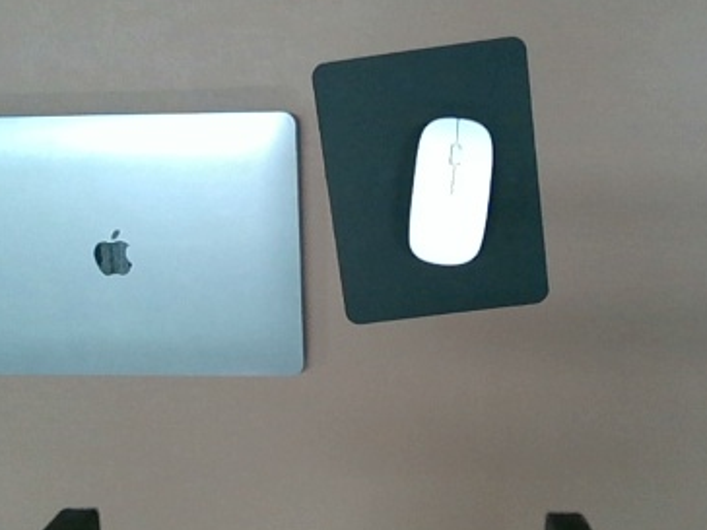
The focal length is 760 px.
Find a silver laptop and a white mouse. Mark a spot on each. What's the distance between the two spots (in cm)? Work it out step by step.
Silver laptop: pixel (101, 243), depth ≈ 60.1 cm
White mouse: pixel (451, 189), depth ≈ 56.3 cm
Difference in the image plane ≈ 27.8 cm
Depth difference = 60.1 - 56.3 = 3.8 cm
Distance = sqrt(difference in the image plane^2 + depth difference^2) = sqrt(27.8^2 + 3.8^2) = 28.1 cm
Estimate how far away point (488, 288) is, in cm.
60.6
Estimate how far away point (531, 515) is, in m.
0.645
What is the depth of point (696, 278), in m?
0.599
